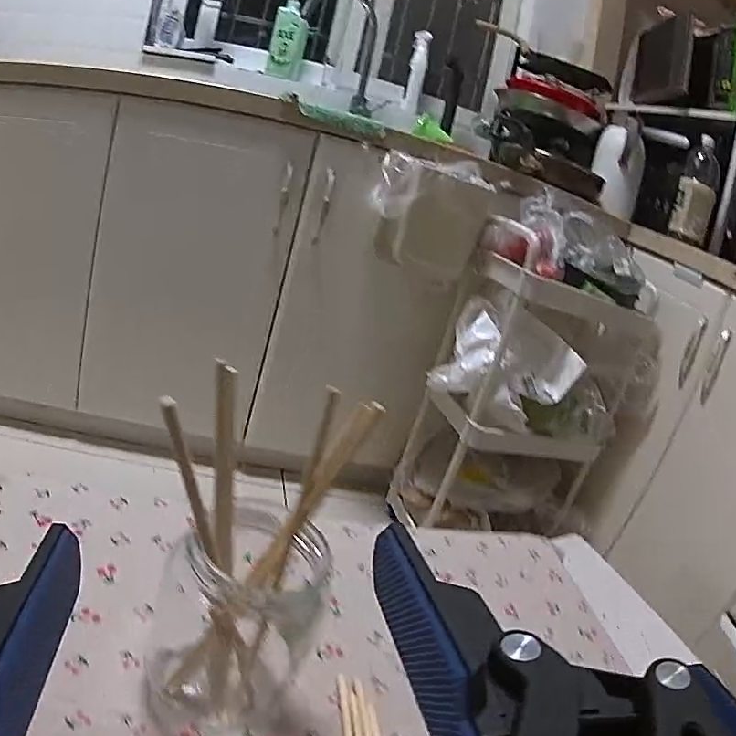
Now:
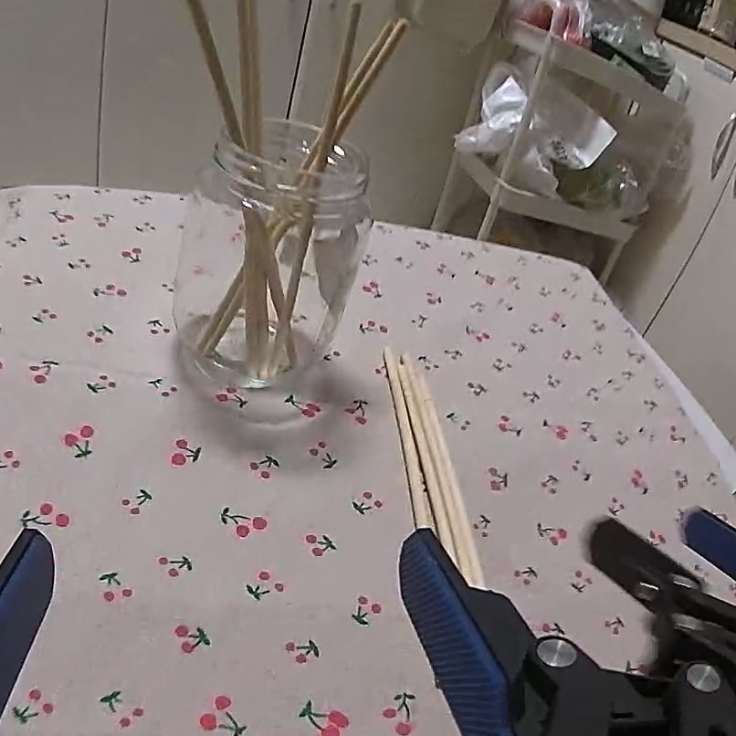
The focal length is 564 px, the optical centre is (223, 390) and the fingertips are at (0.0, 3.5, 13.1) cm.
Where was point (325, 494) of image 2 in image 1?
out of view
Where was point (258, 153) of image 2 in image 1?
[226, 566]
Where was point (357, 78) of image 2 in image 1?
[329, 459]
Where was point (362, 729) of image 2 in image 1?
out of view
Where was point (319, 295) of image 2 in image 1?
[279, 639]
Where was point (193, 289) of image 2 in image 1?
[161, 621]
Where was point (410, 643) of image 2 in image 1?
out of view
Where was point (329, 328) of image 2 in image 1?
[287, 673]
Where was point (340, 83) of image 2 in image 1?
[308, 469]
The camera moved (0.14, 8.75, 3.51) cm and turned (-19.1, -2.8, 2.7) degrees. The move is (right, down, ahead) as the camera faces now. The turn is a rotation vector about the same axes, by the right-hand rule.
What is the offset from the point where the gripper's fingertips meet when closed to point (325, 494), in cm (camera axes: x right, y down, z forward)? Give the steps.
In image 1: out of view, so can't triangulate
Depth ≈ 24.3 cm
Right of the camera ≈ 4.5 cm
Down from the camera ≈ 4.6 cm
Offset = (right, down, depth) - fingertips = (4.5, 4.6, 24.3) - (0.0, 3.5, 13.1) = (4.5, 1.1, 11.2) cm
Between the fingers? no
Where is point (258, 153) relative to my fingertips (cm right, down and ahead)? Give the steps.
In image 1: (226, 566)
Lens distortion: too large to triangulate
Depth ≈ 23.6 cm
Right of the camera ≈ 1.6 cm
Down from the camera ≈ -10.6 cm
Offset = (right, down, depth) - fingertips = (1.6, -10.6, 23.6) - (0.0, 3.5, 13.1) = (1.6, -14.1, 10.5) cm
Between the fingers? no
